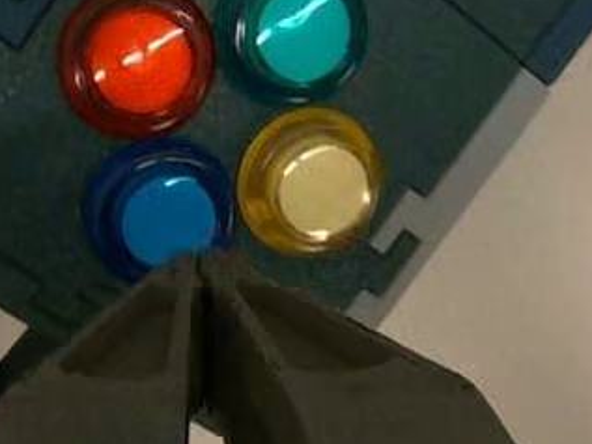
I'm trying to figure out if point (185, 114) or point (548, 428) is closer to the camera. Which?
Going with point (185, 114).
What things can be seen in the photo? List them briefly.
Four coloured round button-like objects, a dark mat, gripper fingers, a pale surface
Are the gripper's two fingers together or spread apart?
Together, or nearly so
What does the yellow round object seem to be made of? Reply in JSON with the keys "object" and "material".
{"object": "yellow round object", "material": "plastic"}
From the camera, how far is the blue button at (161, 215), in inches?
Around 6.4 inches.
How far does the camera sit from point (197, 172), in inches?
It's about 6.6 inches away.
